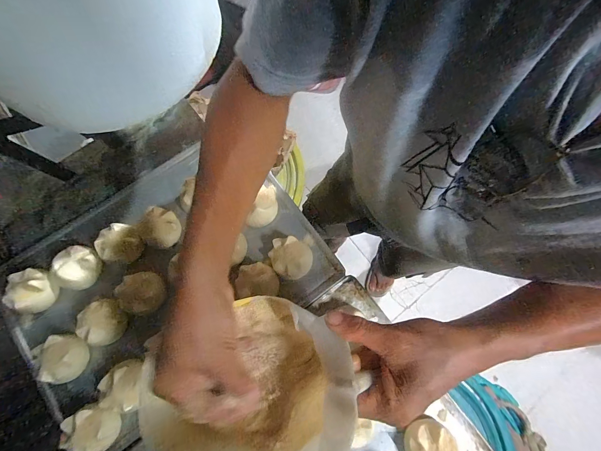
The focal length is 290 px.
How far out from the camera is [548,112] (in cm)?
17.3

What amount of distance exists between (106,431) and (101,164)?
394 mm

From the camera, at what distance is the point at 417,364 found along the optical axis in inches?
9.27

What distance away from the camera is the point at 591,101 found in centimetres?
15.7

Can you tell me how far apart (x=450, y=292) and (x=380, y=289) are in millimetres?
289

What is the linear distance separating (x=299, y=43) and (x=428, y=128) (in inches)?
4.78

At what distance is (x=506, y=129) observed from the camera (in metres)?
0.198

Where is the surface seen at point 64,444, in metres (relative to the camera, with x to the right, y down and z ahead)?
(-0.299, 0.277, 0.371)

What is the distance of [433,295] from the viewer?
124.2cm

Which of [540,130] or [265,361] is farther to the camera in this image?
[265,361]

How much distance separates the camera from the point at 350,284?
1.541ft

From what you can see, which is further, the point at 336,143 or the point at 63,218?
the point at 336,143

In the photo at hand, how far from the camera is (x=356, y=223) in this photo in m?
0.544

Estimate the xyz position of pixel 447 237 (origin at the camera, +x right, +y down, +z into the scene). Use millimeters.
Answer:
(183, 15, 365)

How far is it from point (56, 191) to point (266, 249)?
1.220 ft

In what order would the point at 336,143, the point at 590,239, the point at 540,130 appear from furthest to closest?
1. the point at 336,143
2. the point at 590,239
3. the point at 540,130

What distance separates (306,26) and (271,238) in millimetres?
312

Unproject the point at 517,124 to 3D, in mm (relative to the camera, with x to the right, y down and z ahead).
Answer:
(141, -66, 190)

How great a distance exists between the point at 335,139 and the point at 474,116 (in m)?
1.186

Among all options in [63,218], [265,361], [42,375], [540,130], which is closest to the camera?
[540,130]

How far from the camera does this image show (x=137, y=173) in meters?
0.498

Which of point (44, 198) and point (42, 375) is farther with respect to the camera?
point (44, 198)

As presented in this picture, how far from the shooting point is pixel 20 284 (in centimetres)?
41.2
